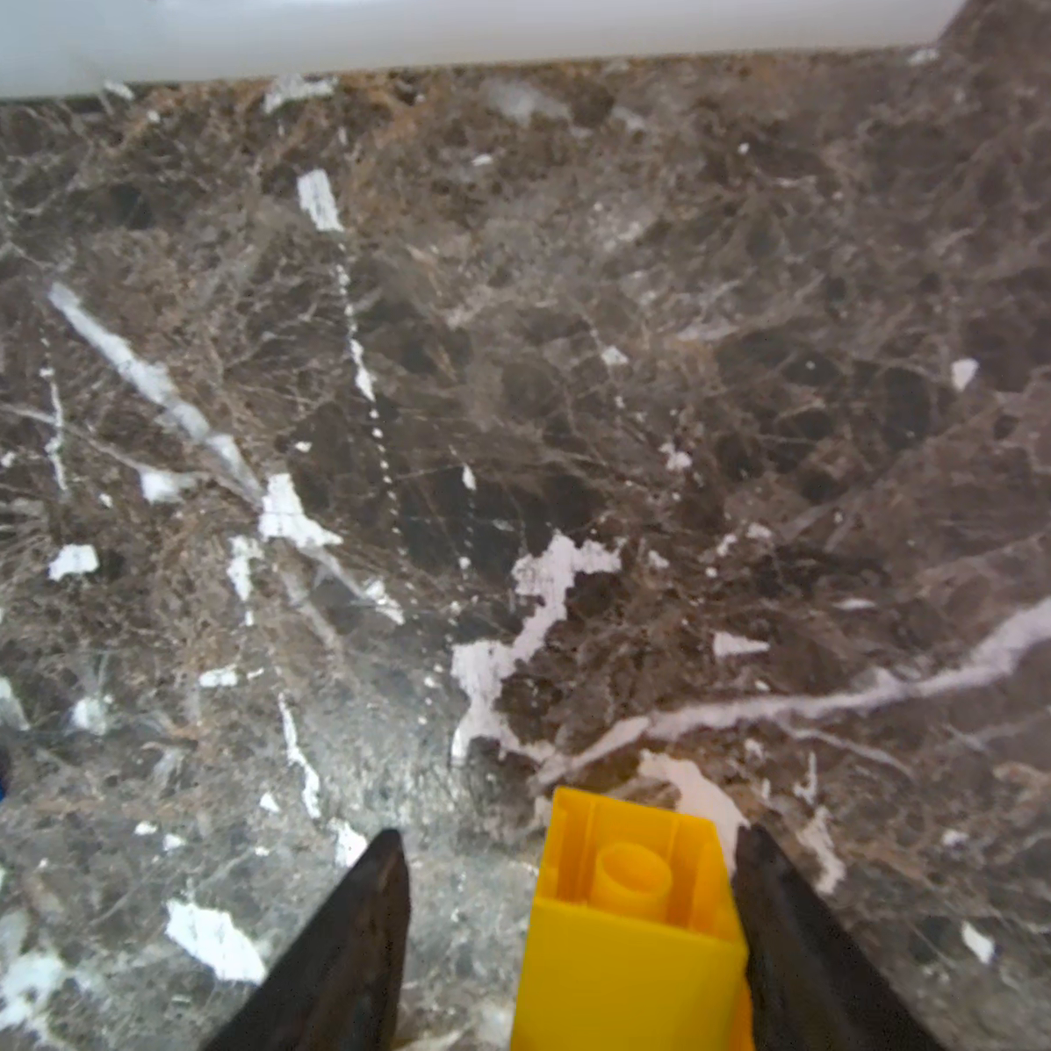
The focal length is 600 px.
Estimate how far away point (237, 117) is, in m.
0.112
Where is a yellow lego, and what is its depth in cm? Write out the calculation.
Position in the image: (634, 939)
Opposite edges: (531, 919), (738, 919)
Size in pixels = 738 - 531 = 207 px
Actual size ≈ 2.9 cm
Depth = focal length * actual size / size in pixels = 600 * 2.9 / 207 = 8.4 cm
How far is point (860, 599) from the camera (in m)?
0.110
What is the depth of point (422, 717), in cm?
11.9
